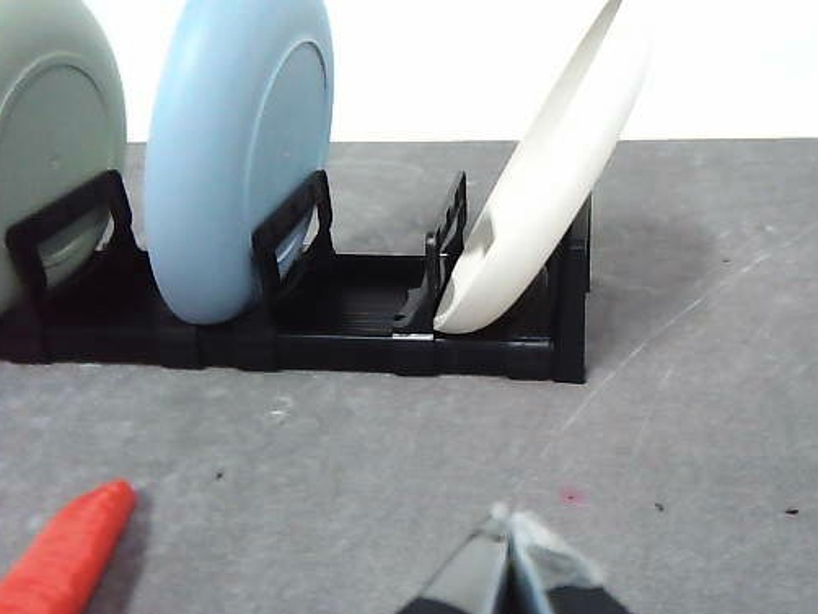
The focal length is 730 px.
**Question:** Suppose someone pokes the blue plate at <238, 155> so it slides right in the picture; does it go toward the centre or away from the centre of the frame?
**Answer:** toward the centre

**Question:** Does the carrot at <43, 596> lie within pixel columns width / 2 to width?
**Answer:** no

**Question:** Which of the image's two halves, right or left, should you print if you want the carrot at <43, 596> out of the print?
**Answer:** right

